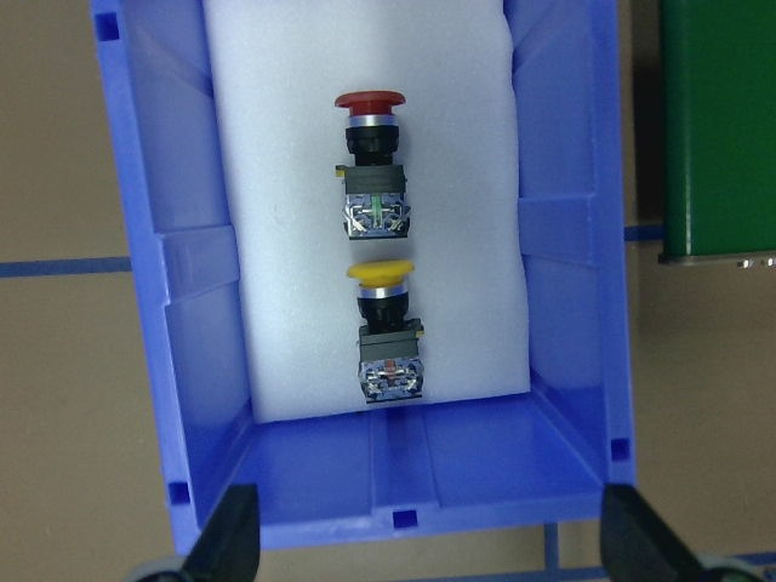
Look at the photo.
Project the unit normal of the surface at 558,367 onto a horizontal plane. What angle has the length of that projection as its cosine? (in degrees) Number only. 1
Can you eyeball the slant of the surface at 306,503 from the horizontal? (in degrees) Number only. 84
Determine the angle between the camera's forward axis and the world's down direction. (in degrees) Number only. 8
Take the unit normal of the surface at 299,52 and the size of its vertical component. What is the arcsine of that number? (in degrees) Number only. 89
